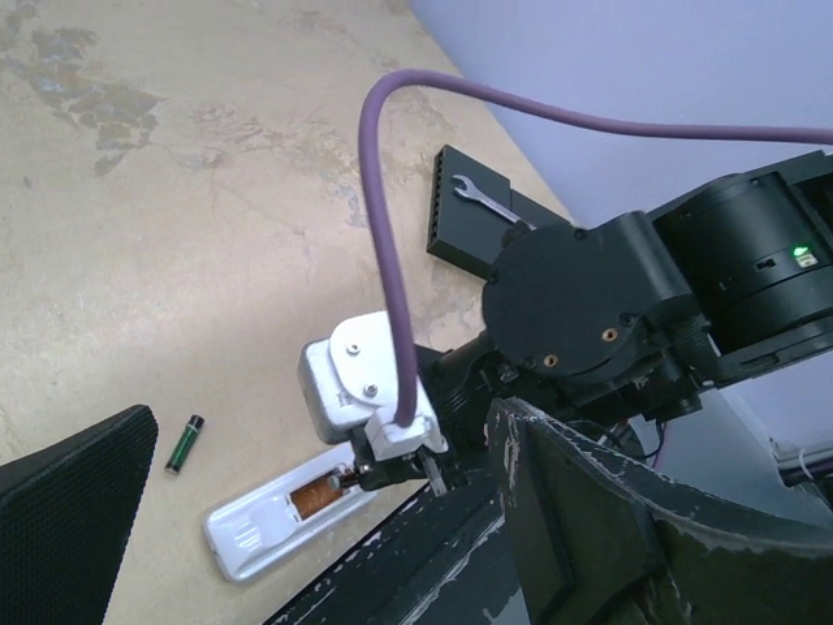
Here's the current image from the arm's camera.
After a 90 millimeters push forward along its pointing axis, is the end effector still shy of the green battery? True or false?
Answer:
True.
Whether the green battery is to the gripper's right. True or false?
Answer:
False.
